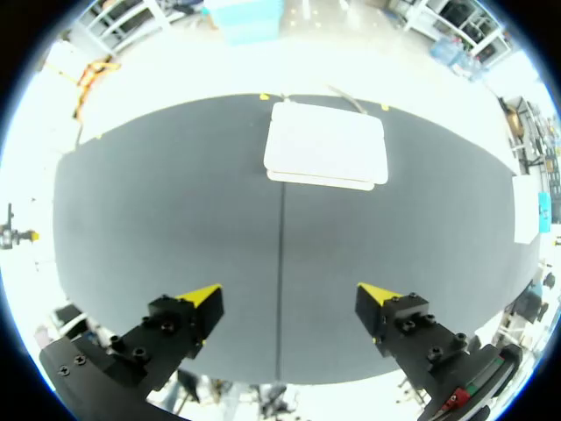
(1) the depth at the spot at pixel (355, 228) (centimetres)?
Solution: 33.0 centimetres.
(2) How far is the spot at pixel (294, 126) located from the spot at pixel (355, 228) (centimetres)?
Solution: 20.8 centimetres.
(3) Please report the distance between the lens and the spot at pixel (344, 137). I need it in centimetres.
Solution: 26.8 centimetres.
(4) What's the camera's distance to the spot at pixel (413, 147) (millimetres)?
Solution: 330 millimetres.
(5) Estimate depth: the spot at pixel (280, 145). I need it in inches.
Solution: 10.5 inches.
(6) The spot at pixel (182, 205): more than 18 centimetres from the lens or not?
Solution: Yes.
